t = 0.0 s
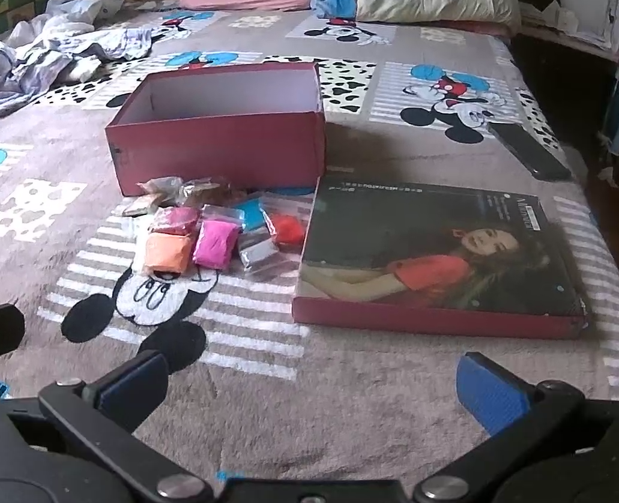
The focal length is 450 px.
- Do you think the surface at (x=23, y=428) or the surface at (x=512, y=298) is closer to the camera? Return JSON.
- {"value": "surface at (x=23, y=428)"}
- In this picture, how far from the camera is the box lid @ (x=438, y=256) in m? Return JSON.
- {"value_m": 0.425}
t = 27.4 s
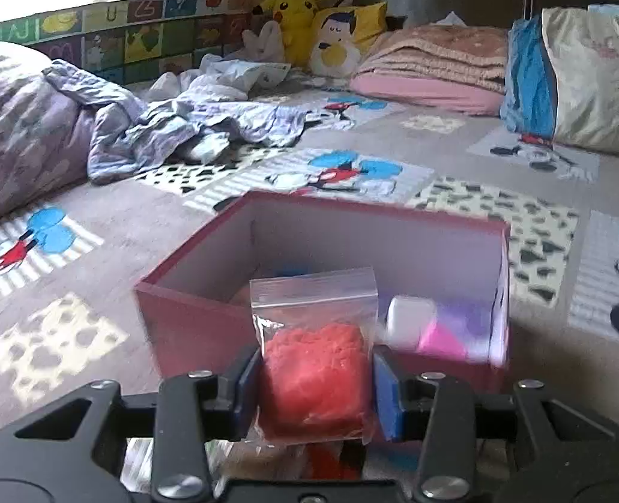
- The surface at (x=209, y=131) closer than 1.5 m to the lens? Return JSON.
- {"value": true}
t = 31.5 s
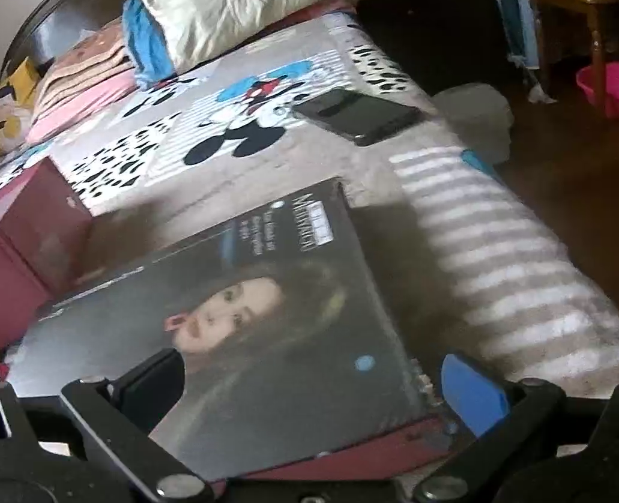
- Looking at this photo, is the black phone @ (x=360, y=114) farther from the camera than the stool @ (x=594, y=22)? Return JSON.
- {"value": false}
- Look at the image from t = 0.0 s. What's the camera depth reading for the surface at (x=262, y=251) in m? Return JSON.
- {"value_m": 0.460}
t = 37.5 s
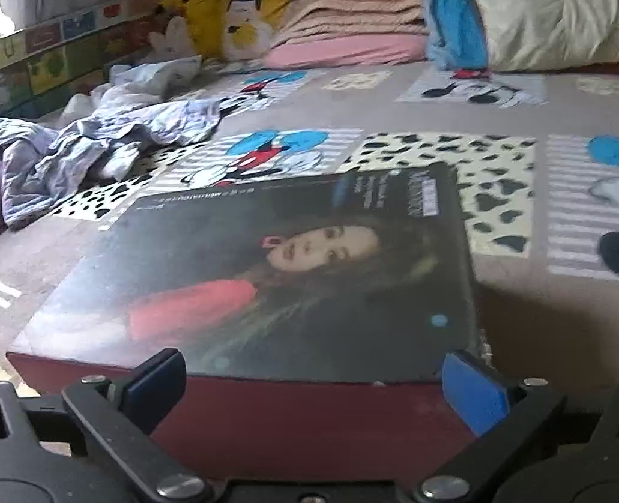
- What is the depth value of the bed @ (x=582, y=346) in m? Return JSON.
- {"value_m": 0.277}
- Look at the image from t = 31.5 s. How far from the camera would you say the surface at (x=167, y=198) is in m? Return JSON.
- {"value_m": 0.472}
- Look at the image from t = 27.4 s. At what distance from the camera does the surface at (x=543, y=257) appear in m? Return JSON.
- {"value_m": 0.524}
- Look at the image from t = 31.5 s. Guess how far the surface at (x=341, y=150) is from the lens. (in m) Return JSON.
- {"value_m": 0.411}
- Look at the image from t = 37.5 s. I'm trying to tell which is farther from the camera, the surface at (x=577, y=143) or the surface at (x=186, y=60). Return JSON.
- {"value": "surface at (x=186, y=60)"}
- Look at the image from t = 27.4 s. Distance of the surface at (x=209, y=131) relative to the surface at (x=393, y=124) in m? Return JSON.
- {"value_m": 0.449}
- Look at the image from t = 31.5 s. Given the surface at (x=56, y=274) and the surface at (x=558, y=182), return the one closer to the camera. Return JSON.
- {"value": "surface at (x=56, y=274)"}
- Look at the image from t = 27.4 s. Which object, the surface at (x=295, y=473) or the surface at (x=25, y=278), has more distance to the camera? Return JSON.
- {"value": "surface at (x=25, y=278)"}
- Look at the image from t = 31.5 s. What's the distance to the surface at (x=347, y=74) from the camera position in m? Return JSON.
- {"value_m": 0.610}
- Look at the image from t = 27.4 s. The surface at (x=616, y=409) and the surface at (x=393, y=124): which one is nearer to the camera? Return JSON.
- {"value": "surface at (x=616, y=409)"}
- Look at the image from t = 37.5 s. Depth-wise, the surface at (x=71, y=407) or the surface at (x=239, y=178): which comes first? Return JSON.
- {"value": "surface at (x=71, y=407)"}
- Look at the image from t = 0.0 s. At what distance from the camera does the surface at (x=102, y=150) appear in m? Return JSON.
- {"value_m": 0.667}
